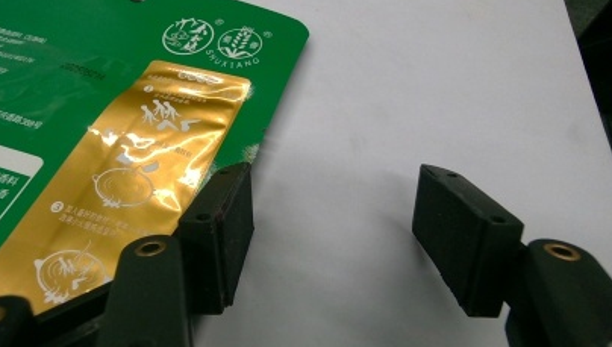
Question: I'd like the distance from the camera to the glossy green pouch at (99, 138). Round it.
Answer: 4 inches

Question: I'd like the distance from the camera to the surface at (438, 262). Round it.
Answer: 3 inches

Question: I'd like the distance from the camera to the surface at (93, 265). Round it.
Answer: 4 inches

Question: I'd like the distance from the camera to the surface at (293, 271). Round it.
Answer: 4 inches

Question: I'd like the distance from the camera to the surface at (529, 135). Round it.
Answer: 5 inches

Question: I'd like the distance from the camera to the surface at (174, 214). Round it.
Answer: 4 inches

